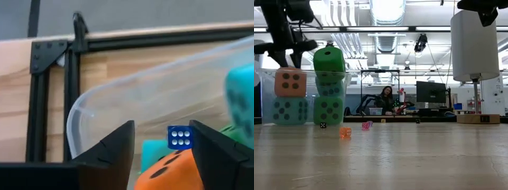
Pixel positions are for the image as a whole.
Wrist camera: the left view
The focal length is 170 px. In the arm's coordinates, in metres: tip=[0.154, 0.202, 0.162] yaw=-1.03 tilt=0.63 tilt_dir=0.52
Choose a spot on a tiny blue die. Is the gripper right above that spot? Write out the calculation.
Tiny blue die: at (180, 137)
Spot straight below the gripper: (152, 137)
Error right in the image ≈ 0.009 m
Error up in the image ≈ -0.008 m
Image right, in the arm's axes = (cos(yaw), sin(yaw)) = (cos(-1.03), sin(-1.03)) = (0.515, -0.857)
Image up, in the arm's axes = (-sin(yaw), cos(yaw)) = (0.857, 0.515)
Move = error right × image right + error up × image up = 0.009 × (0.515, -0.857) + (-0.008) × (0.857, 0.515) = (-0.002, -0.012) m
Target = tip + move = (0.154, 0.202) + (-0.002, -0.012) = (0.152, 0.190) m
Distance to move = √((-0.002)² + (-0.012)²) = 0.012 m
Lined up (within 0.02 m)? 0.012 < 0.02, so yes
